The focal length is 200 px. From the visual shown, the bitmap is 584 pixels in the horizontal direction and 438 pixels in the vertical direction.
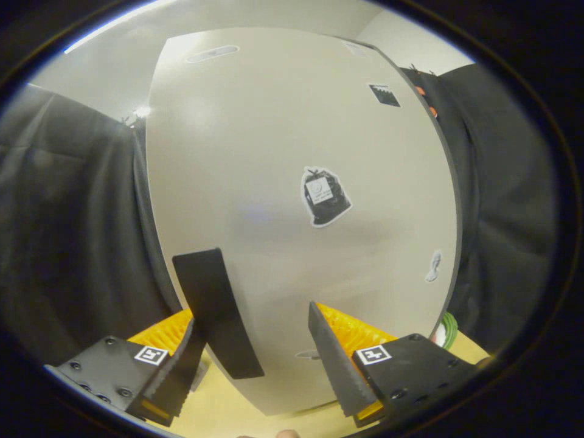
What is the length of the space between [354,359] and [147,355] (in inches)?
3.77

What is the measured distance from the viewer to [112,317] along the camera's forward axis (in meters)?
0.433

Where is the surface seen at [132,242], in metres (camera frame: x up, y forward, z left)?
(-0.118, 0.701, 0.732)

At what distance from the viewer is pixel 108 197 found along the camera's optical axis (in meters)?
0.603

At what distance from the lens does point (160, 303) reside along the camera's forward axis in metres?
0.739

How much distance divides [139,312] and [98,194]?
628 mm

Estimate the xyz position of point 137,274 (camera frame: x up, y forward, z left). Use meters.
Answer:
(-0.282, 0.667, 0.691)

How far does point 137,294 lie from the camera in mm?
619

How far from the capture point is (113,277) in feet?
1.741

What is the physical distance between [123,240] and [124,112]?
910 mm

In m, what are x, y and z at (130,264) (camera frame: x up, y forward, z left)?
(-0.227, 0.649, 0.709)

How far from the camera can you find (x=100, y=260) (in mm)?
493

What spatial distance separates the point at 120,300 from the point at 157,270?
0.900ft

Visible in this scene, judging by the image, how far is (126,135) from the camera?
29.00 inches

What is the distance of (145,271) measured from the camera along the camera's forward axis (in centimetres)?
72.8

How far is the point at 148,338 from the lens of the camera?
69mm
